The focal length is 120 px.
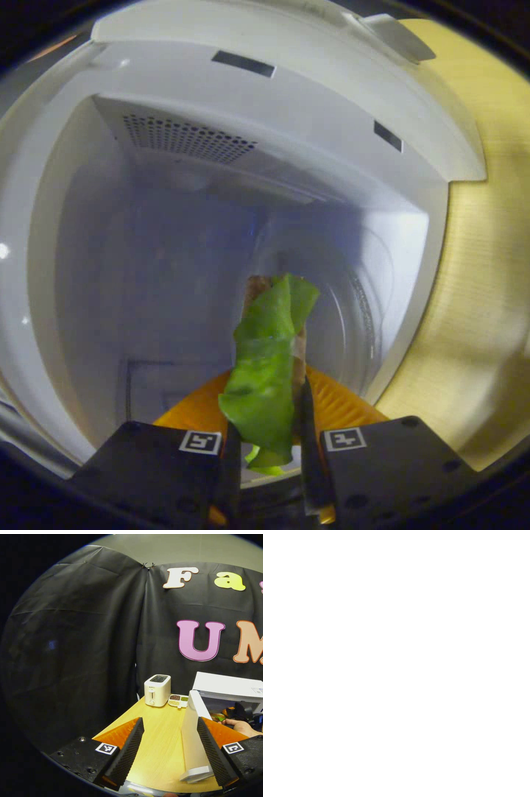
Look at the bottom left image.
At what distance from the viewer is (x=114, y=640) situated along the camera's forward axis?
28.12 inches

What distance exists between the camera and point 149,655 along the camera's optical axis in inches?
32.21

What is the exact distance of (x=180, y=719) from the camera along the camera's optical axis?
0.45 m

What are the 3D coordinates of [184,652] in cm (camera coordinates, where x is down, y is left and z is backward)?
(-9.3, -32.8, -67.7)

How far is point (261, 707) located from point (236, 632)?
1.693 feet

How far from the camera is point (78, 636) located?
0.55m

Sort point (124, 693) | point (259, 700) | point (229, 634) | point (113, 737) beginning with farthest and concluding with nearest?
1. point (124, 693)
2. point (229, 634)
3. point (259, 700)
4. point (113, 737)

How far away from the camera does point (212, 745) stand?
59 millimetres

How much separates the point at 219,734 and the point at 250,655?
701mm

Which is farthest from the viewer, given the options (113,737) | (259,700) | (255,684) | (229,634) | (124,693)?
(124,693)

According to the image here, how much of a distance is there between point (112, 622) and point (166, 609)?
0.38 m

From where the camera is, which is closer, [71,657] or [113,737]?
[113,737]

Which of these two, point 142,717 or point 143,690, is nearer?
point 142,717

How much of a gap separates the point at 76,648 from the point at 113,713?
20.83 inches

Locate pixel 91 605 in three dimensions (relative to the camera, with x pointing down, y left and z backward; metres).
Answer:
(-0.363, 0.253, -0.556)

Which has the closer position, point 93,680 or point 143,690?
point 93,680

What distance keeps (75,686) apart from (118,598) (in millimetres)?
631

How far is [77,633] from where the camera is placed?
0.54 m

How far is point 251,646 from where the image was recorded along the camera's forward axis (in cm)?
39.4

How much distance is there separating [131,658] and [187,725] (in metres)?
0.62

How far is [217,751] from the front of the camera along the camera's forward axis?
47 millimetres

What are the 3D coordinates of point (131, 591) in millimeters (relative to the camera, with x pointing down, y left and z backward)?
(-604, 57, -708)

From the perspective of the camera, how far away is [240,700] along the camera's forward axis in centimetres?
23.5
